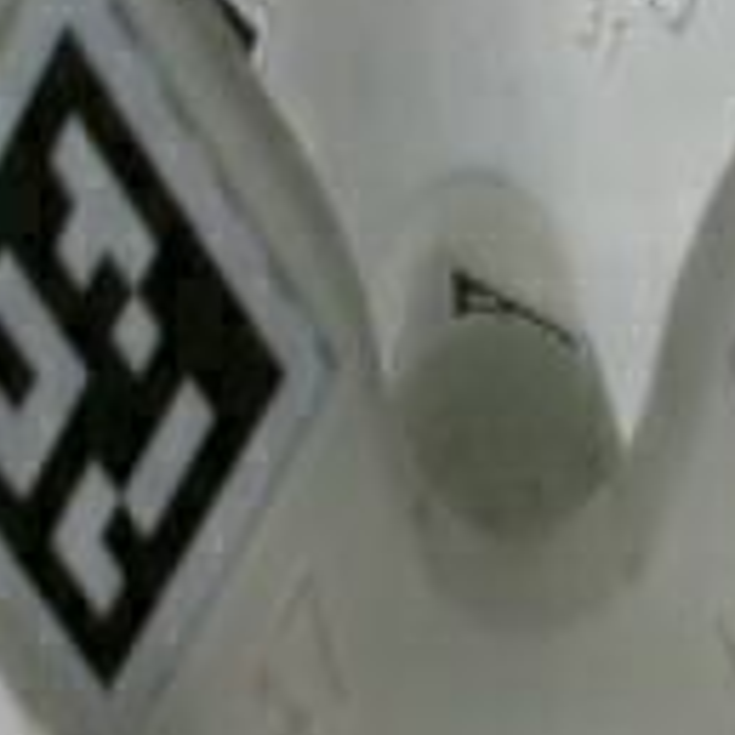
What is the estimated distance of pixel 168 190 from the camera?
0.062 metres

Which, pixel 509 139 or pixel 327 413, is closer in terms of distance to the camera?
pixel 327 413

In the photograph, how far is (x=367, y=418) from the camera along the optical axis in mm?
65

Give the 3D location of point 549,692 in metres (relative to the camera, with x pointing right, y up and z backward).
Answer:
(0.014, -0.014, -0.068)

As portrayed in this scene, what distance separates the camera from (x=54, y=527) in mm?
67

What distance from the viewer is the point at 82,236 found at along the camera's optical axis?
0.206 ft

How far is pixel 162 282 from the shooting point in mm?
63

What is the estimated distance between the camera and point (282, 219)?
0.063 m

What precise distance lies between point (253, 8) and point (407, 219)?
0.035 m

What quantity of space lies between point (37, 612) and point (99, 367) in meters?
0.012

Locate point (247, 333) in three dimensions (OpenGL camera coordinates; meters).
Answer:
(-0.008, 0.001, -0.064)

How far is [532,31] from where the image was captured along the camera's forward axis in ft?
0.535

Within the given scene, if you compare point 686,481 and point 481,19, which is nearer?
point 686,481

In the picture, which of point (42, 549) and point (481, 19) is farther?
point (481, 19)

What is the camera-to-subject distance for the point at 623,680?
0.219 ft

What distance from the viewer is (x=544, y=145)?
0.166 m

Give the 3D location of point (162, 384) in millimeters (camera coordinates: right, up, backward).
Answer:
(-14, -1, -65)

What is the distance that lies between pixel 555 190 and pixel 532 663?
0.354 ft

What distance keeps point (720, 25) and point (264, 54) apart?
83 mm

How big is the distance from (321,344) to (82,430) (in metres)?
0.017
